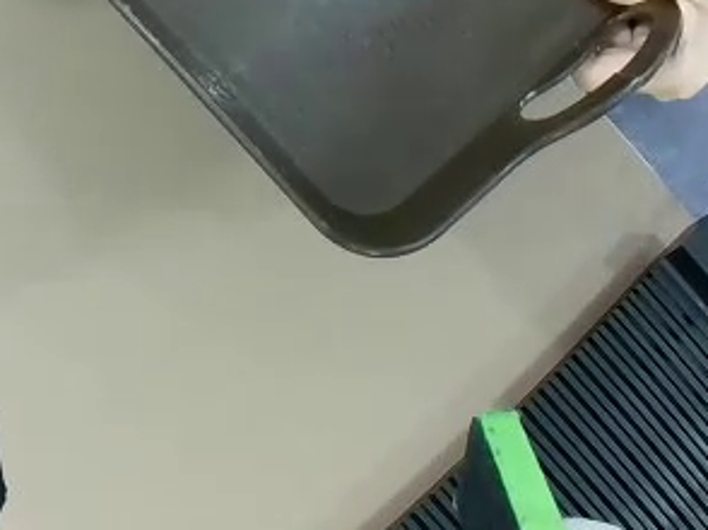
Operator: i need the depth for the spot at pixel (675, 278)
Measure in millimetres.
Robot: about 571 millimetres
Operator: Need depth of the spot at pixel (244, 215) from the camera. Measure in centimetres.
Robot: about 56.9 centimetres
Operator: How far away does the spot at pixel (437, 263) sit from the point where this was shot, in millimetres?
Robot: about 578 millimetres
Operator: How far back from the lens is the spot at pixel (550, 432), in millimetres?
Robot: about 540 millimetres
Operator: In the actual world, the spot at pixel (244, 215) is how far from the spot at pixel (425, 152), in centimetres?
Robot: about 22.8 centimetres
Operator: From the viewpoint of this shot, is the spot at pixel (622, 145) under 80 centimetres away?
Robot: yes
